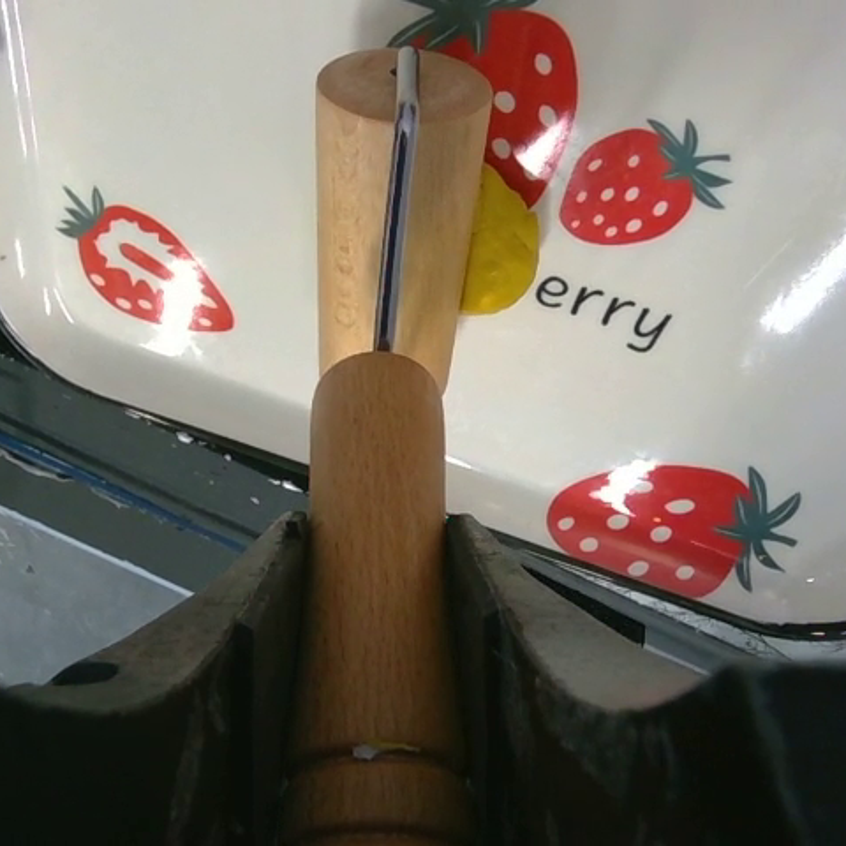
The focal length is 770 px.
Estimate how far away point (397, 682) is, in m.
0.116
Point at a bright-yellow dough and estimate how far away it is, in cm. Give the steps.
Pixel: (503, 247)
Endpoints: (494, 312), (514, 192)
Apparent size = √((514 - 494)² + (312 - 192)²) = 122 px
Physical size ≈ 3.4 cm
Distance = focal length × physical size / apparent size = 770 × 3.4 / 122 = 21.5 cm
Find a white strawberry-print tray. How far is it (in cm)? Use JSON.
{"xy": [783, 397], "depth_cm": 23.5}
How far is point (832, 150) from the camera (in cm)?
18.4
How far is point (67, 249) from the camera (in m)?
0.273
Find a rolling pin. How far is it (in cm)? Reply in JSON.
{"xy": [378, 792], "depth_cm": 10.4}
